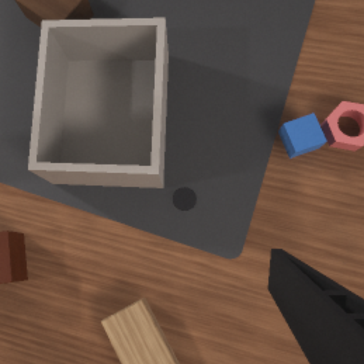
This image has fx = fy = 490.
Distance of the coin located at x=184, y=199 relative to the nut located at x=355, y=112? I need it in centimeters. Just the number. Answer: 17.2
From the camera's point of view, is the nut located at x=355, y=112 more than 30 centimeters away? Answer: Yes
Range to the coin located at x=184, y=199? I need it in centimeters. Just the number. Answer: 47.2
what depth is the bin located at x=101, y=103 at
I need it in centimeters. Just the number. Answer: 48.6
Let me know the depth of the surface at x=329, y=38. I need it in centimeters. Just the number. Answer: 49.8
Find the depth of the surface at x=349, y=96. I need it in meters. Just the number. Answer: 0.488
